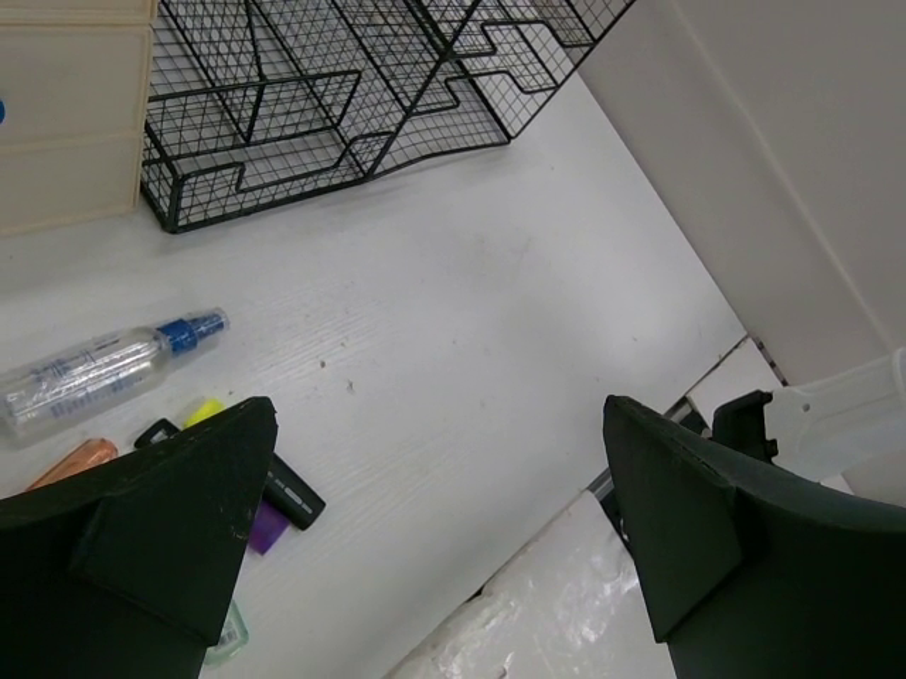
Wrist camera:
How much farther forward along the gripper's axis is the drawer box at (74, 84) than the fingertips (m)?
0.19
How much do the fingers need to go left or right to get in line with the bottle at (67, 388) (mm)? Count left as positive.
+222
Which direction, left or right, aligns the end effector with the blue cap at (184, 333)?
left
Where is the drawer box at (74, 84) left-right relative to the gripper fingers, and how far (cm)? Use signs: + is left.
+18
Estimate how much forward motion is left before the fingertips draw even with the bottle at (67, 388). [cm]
10
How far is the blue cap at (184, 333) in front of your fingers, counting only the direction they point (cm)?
15
